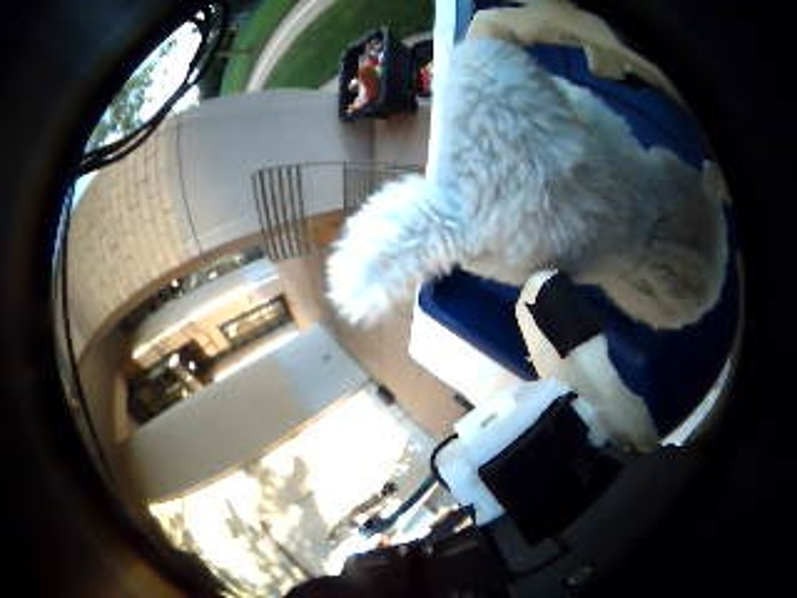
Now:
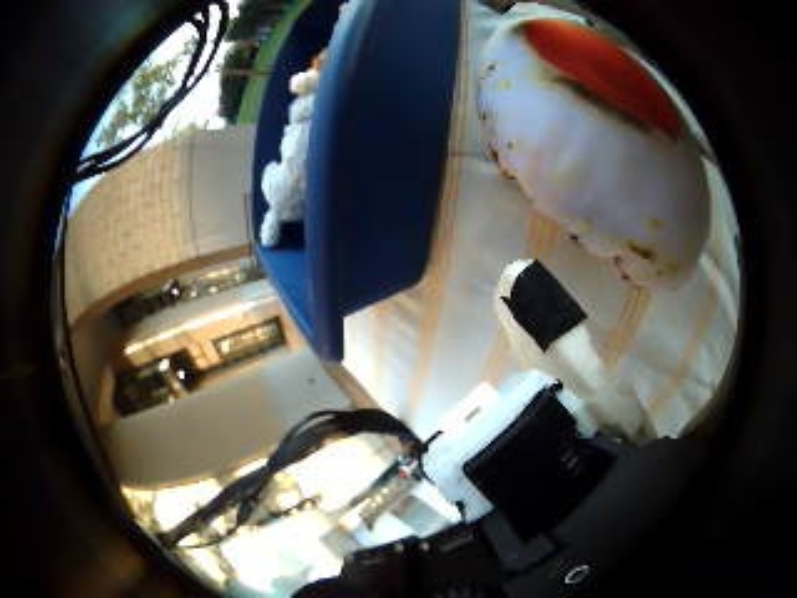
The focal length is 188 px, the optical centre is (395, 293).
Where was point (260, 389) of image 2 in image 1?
[276, 372]
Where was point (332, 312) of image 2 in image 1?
moved
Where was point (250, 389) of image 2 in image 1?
[265, 374]
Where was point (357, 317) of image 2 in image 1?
hidden
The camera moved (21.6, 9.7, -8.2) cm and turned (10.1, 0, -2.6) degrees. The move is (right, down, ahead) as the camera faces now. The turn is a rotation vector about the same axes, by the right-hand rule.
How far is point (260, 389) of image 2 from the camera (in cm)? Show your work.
Same point in image 1: (276, 372)
Lens distortion: too large to triangulate
Depth by eye ≈ 292.5 cm
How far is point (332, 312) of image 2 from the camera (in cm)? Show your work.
Same point in image 1: it moved, so can't triangulate
Depth by eye ≈ 7.5 cm
